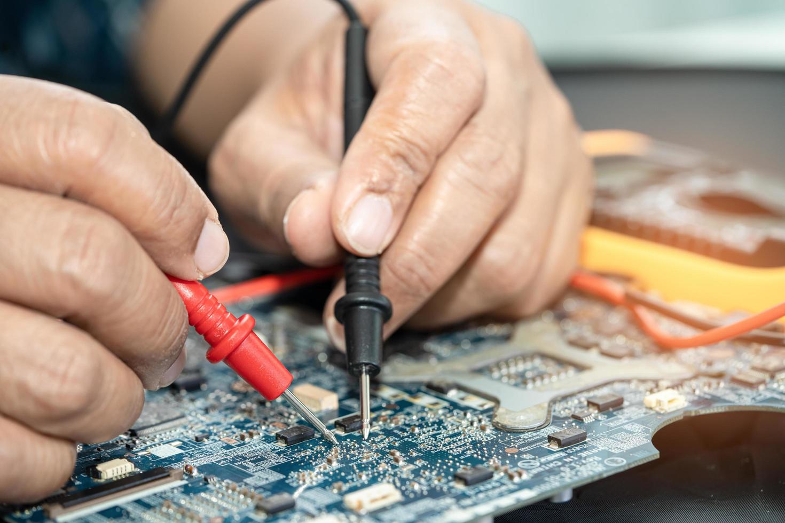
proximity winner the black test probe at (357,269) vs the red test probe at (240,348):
the red test probe
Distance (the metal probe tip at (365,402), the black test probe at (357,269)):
4.1 cm
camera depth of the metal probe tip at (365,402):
25.1 cm
